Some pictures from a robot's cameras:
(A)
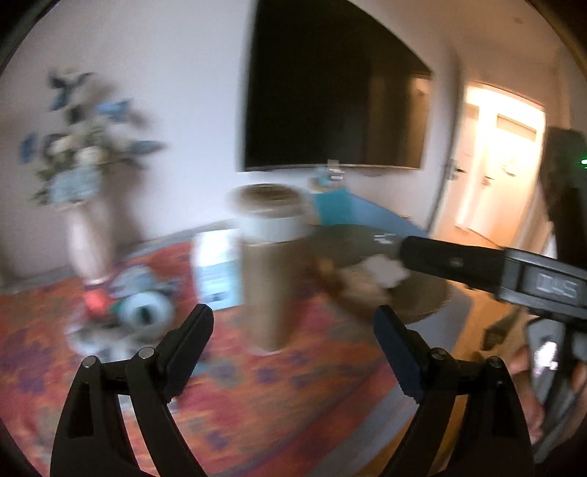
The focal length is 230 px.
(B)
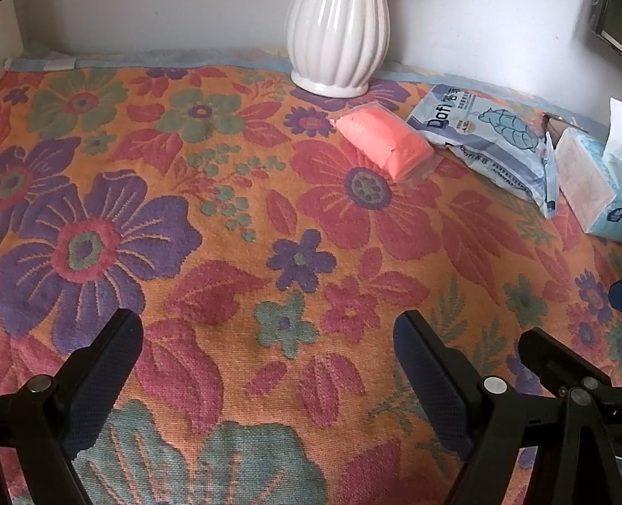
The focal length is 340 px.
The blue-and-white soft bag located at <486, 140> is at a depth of 20.6 centimeters.
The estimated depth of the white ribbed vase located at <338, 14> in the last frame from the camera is 21.2 centimeters.
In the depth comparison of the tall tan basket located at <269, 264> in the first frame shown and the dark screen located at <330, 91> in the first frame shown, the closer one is the tall tan basket.
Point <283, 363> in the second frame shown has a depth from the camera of 13.1 centimeters.
